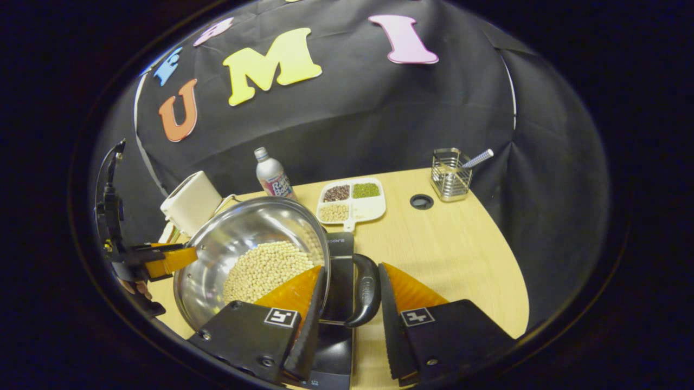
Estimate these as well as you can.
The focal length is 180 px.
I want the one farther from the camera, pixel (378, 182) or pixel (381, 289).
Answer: Pixel (378, 182)
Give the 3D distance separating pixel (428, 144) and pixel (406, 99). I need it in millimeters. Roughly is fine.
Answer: 201 millimeters
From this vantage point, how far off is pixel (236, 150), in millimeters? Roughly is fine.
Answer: 562 millimeters
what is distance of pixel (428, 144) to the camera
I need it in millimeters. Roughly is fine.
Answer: 551 millimeters
